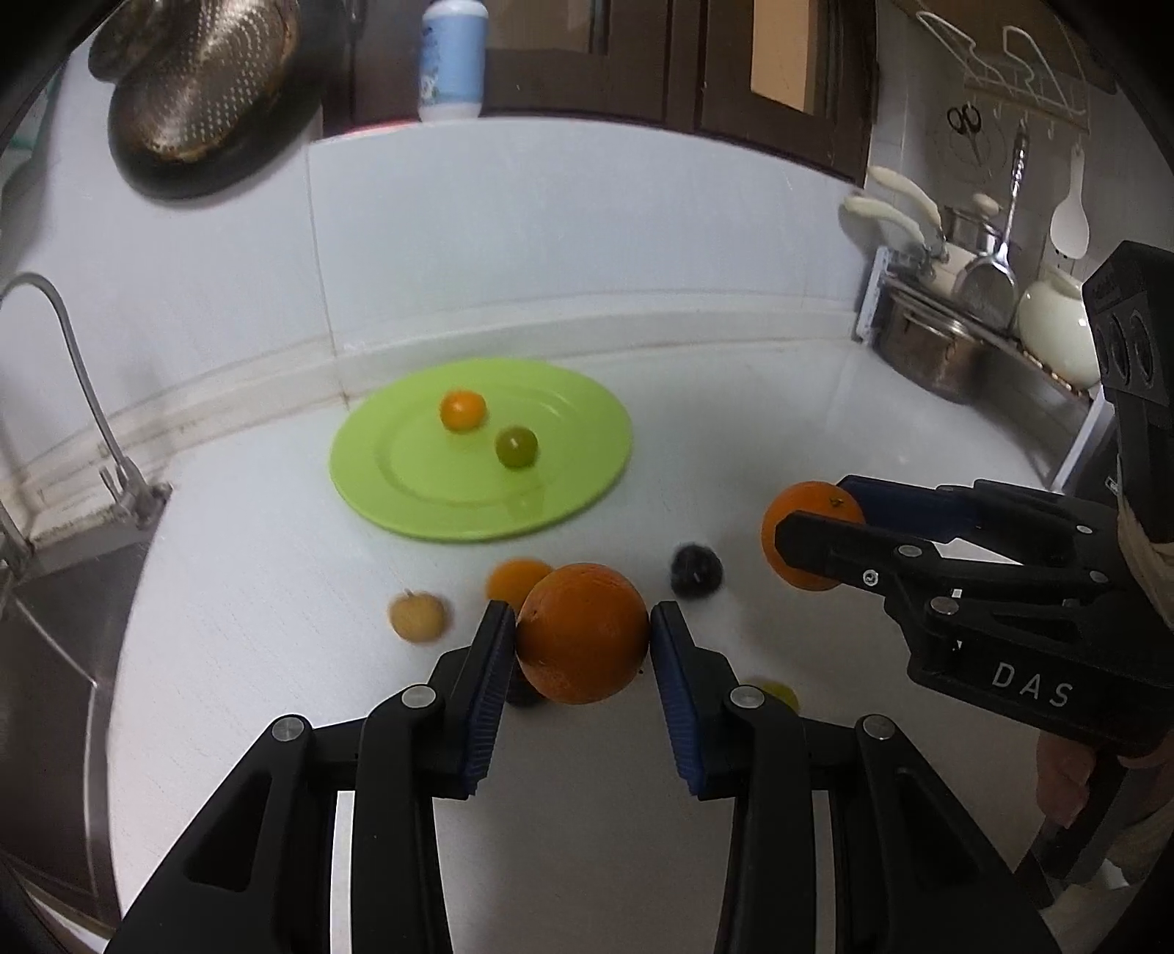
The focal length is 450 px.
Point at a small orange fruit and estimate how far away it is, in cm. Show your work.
Location: (462, 411)
Endpoints: (438, 412), (487, 412)
Size in the image = 487 − 438 = 49 px
True size ≈ 3.7 cm
Distance = focal length × true size / size in the image = 450 × 3.7 / 49 = 34.0 cm
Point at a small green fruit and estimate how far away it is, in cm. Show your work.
Location: (515, 447)
Endpoints: (513, 426), (519, 469)
Size in the image = √((519 − 513)² + (469 − 426)²) = 43 px
True size ≈ 2.9 cm
Distance = focal length × true size / size in the image = 450 × 2.9 / 43 = 30.3 cm
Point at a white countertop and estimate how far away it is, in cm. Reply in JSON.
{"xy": [733, 454], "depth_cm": 33.2}
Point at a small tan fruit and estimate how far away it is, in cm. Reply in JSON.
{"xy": [416, 616], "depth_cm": 19.3}
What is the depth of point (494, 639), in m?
0.100
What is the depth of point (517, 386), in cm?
37.1
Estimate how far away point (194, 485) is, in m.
0.280
